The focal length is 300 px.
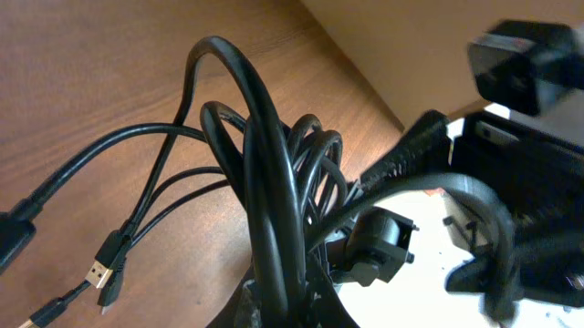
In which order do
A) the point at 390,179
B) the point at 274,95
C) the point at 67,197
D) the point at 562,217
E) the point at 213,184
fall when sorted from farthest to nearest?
1. the point at 274,95
2. the point at 213,184
3. the point at 67,197
4. the point at 390,179
5. the point at 562,217

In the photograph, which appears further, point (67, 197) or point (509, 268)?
point (67, 197)

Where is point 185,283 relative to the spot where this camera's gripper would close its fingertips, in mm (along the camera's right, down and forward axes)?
(-129, 112, 264)

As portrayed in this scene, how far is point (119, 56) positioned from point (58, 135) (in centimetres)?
15.2

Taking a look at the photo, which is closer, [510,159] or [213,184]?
[510,159]

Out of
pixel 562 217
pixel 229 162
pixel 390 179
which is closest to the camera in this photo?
pixel 229 162

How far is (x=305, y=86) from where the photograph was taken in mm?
667

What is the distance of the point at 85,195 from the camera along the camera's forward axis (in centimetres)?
33.5

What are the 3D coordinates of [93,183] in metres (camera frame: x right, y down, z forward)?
(-0.234, 0.022, 0.345)

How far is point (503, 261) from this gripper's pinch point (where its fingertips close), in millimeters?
123

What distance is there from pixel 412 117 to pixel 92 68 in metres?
0.762

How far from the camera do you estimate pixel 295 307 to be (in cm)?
6.8

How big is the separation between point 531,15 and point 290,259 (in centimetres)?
78.9

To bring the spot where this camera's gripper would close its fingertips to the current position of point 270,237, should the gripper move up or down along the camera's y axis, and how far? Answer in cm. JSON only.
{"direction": "up", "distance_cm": 1.7}

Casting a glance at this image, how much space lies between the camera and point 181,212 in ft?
1.285

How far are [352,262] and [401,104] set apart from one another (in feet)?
1.978

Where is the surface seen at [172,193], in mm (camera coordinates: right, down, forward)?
(-160, 39, 396)

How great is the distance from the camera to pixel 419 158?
0.743 ft

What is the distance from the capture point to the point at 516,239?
153mm

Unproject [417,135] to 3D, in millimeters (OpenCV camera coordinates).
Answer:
(94, -22, 222)

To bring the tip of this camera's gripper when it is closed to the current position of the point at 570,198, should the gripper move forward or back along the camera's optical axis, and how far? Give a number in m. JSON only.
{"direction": "forward", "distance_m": 0.051}

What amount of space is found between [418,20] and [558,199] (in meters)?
0.685

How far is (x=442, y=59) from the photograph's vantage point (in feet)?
2.385

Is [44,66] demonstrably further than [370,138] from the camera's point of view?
No

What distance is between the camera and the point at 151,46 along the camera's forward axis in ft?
1.543

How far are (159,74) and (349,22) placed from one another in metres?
0.544

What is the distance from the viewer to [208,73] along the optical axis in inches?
20.36
